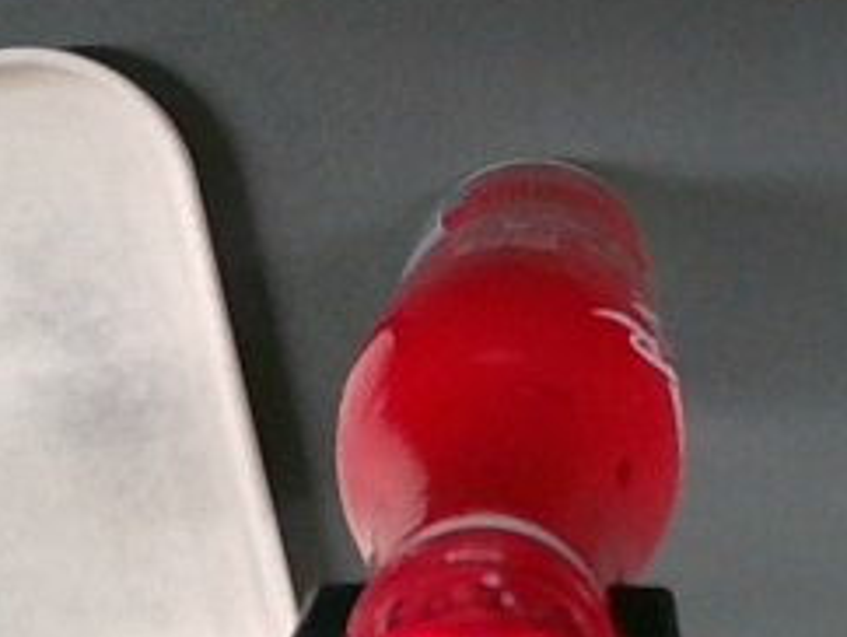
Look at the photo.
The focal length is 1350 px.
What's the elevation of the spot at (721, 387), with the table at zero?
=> About 0.0 cm.
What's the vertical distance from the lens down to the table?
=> About 29.1 cm.
